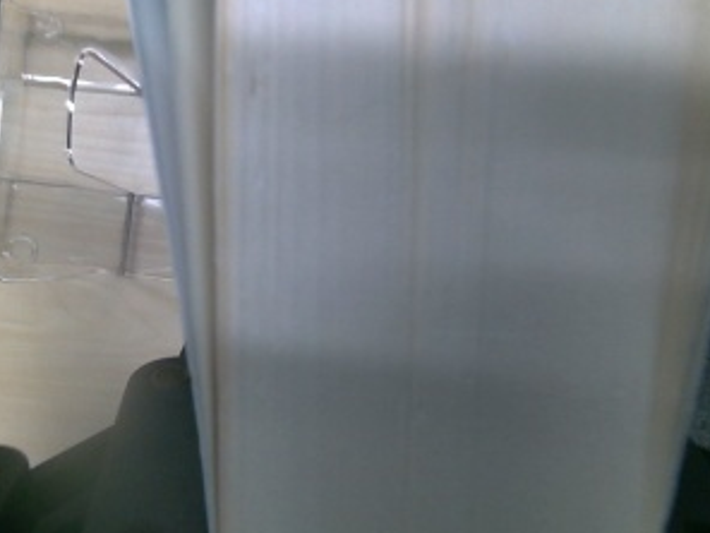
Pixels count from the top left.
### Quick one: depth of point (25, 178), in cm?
About 27.4 cm

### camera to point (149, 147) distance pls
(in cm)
About 27.5 cm

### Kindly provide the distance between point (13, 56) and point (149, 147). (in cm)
About 9.5 cm

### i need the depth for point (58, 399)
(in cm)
About 27.7 cm

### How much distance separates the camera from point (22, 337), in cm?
About 27.5 cm

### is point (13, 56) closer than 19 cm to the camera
No

